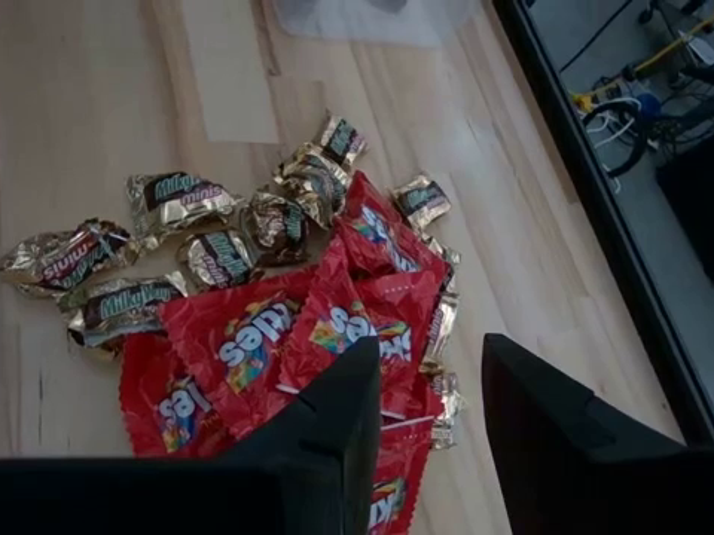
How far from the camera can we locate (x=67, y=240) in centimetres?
20.2

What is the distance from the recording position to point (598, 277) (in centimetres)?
36.7

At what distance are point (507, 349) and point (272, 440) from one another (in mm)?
51

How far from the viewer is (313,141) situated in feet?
0.959

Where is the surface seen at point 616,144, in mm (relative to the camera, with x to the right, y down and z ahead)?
(1108, -523, 2017)

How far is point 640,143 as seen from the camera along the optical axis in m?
1.886

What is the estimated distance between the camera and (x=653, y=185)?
2166mm

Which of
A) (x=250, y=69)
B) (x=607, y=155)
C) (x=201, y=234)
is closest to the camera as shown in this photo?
(x=201, y=234)

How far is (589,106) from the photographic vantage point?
2102 mm

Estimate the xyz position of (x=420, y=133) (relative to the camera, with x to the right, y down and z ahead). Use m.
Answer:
(0.045, -0.095, 0.341)

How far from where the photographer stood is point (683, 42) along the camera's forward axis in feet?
8.276

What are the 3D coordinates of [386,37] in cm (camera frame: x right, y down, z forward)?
(2.2, -17.3, 36.5)

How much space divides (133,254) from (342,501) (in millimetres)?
187

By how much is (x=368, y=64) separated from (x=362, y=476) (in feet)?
1.061

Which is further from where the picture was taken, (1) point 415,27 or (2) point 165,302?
(1) point 415,27

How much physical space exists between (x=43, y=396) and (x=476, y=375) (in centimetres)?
21.3

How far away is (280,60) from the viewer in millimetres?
311

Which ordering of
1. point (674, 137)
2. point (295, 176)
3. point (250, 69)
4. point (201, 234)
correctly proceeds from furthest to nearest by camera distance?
point (674, 137), point (250, 69), point (295, 176), point (201, 234)

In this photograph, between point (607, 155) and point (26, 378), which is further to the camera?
point (607, 155)

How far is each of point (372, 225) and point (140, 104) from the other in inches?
5.48

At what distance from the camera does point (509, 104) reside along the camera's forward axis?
0.403m

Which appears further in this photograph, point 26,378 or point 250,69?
point 250,69

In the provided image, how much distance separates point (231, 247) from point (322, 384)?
164mm
